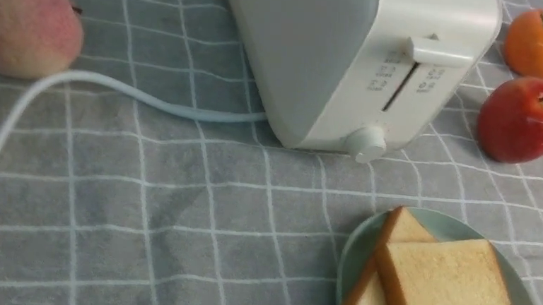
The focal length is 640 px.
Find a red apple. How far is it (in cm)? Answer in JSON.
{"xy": [522, 123], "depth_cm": 57.7}
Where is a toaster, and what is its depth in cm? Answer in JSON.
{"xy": [364, 46], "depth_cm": 40.6}
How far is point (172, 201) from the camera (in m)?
0.442
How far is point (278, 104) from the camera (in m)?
0.474
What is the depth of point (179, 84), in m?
0.499
